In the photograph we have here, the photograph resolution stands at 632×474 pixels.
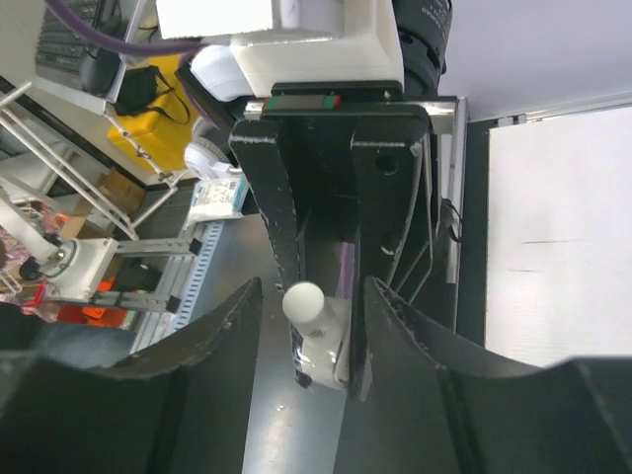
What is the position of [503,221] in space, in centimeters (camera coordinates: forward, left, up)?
(53.0, -25.7, 2.8)

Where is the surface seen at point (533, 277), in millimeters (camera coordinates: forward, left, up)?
(476, -269, -45)

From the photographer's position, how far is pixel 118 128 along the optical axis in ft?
7.258

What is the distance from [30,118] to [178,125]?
0.807 meters

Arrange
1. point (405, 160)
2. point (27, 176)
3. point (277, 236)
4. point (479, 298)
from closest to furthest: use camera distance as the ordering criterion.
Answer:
point (405, 160) < point (277, 236) < point (479, 298) < point (27, 176)

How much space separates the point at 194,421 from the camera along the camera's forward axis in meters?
0.075

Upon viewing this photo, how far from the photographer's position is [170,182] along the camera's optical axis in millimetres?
2392

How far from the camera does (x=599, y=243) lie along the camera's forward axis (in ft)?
1.507

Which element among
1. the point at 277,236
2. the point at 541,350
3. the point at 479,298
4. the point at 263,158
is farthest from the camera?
the point at 479,298

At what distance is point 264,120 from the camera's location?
13.9 centimetres

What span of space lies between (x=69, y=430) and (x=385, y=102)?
4.78 inches

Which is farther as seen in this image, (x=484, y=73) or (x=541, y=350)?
(x=484, y=73)

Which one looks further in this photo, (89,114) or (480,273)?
(89,114)

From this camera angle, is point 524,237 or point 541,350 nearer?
point 541,350

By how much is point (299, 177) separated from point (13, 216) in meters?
0.902

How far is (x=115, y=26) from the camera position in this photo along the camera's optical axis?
0.481 meters

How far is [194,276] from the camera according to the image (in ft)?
2.472

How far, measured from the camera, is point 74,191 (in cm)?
266.0

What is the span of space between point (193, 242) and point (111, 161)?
2.100 metres

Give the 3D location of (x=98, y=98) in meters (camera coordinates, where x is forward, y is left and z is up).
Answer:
(0.497, 0.285, 0.187)

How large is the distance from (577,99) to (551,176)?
0.182m

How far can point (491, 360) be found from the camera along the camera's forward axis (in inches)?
3.05

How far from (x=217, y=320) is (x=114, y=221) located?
2.591 m
